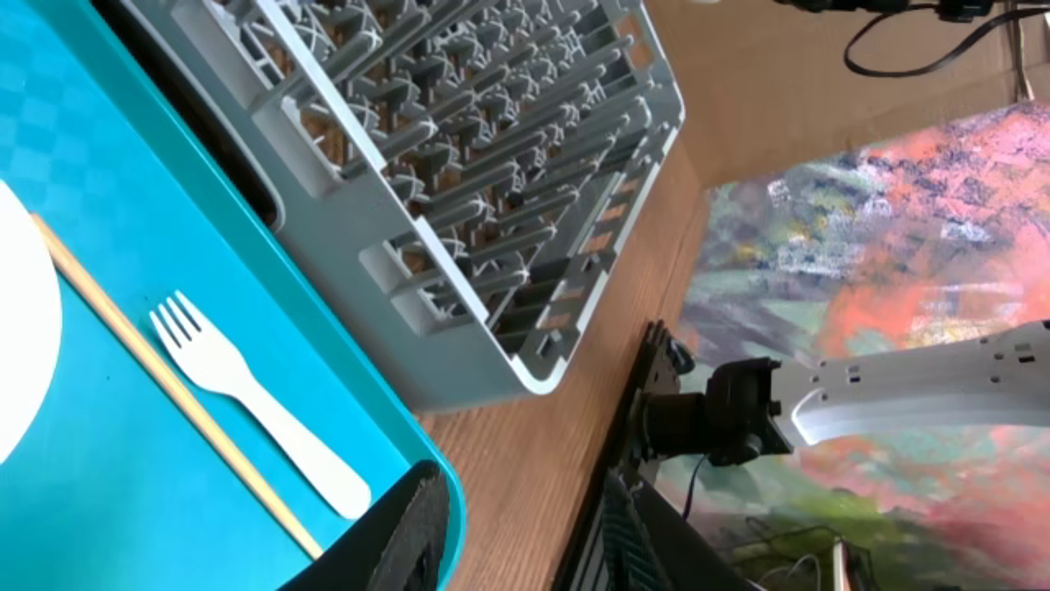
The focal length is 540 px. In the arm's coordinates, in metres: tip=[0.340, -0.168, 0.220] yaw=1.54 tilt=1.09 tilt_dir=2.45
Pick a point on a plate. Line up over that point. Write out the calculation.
Plate: pixel (30, 302)
Spot straight below the gripper: (129, 473)
Offset right in the picture ≈ -0.050 m
Offset up in the picture ≈ 0.064 m
Picture right, in the arm's axes = (cos(yaw), sin(yaw)) = (cos(1.54), sin(1.54)) = (0.031, 1.000)
Picture up, in the arm's axes = (-sin(yaw), cos(yaw)) = (-1.000, 0.031)
Move = offset right × picture right + offset up × picture up = -0.050 × (0.031, 1.000) + 0.064 × (-1.000, 0.031) = (-0.066, -0.048) m
Goal = tip + move = (0.340, -0.168) + (-0.066, -0.048) = (0.274, -0.216) m
Length of the move = √((-0.066)² + (-0.048)²) = 0.082 m
Already lined up (within 0.02 m)? 0.082 ≥ 0.02, so no
